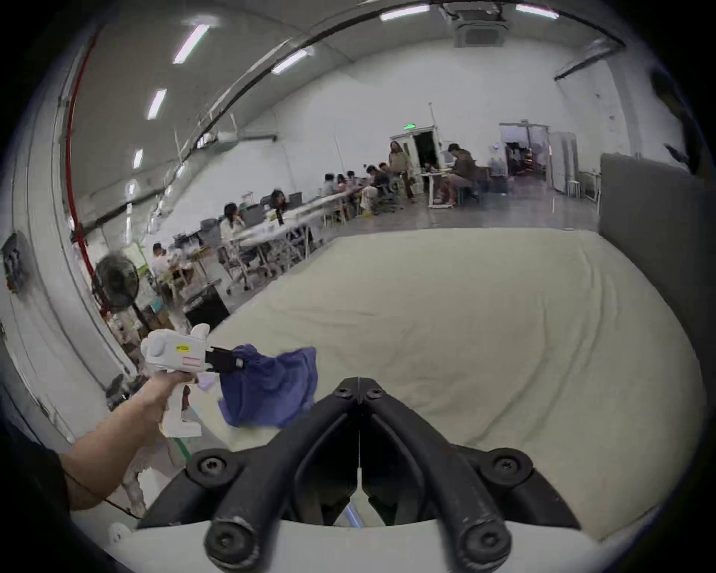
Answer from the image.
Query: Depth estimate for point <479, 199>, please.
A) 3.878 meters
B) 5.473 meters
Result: A) 3.878 meters
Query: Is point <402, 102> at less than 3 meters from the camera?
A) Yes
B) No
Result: B) No
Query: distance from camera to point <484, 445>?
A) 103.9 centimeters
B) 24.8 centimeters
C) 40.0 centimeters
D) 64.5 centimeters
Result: B) 24.8 centimeters
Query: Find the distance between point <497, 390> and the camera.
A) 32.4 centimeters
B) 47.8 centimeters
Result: A) 32.4 centimeters
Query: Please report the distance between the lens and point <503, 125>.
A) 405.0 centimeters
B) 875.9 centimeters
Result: A) 405.0 centimeters
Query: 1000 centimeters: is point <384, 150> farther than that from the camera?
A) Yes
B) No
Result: B) No
